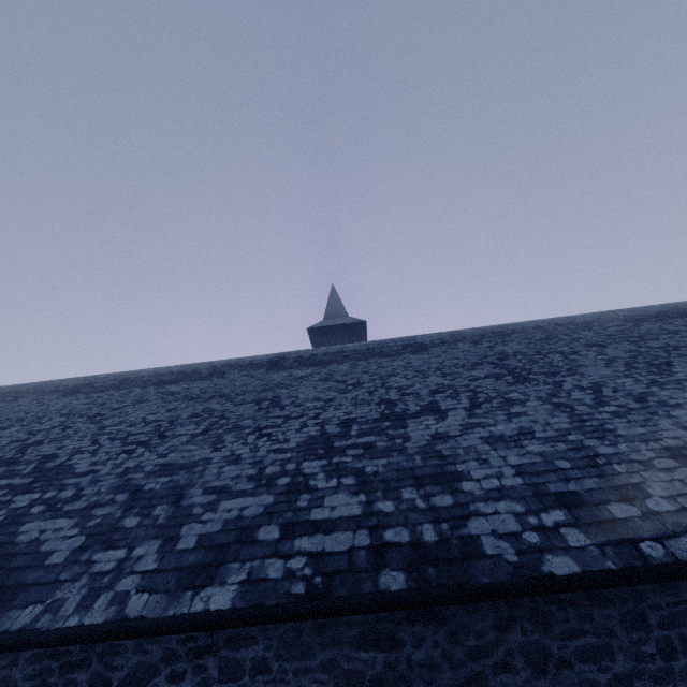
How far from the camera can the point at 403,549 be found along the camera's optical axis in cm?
462

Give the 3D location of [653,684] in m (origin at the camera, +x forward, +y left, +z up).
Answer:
(3.73, -3.37, -3.71)

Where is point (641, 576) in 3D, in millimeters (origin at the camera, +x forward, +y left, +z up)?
(3971, -3443, -2699)

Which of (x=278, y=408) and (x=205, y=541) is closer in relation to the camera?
(x=205, y=541)

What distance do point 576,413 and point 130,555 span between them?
8253mm

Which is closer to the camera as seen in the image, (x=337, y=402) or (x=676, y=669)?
(x=676, y=669)

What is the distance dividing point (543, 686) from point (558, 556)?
1.32m

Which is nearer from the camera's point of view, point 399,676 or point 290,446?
point 399,676

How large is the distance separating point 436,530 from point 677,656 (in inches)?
108

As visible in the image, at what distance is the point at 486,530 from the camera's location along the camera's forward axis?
15.5ft

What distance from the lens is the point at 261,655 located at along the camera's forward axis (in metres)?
4.07

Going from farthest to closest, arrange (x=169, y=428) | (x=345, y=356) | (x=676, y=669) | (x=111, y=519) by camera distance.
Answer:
(x=345, y=356)
(x=169, y=428)
(x=111, y=519)
(x=676, y=669)

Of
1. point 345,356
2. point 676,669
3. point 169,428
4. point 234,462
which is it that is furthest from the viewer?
point 345,356

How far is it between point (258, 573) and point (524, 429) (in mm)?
5271

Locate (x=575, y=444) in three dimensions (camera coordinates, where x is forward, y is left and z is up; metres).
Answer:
(6.09, -4.12, -1.80)

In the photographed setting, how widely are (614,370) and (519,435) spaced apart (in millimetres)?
3904

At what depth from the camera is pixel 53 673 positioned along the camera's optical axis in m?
4.14

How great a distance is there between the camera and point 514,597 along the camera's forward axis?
3.99 metres

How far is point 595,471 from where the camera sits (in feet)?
17.9

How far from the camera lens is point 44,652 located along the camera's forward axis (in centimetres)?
425

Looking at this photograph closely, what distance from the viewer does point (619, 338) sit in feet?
33.5

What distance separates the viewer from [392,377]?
9.91 meters

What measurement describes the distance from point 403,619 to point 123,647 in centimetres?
343
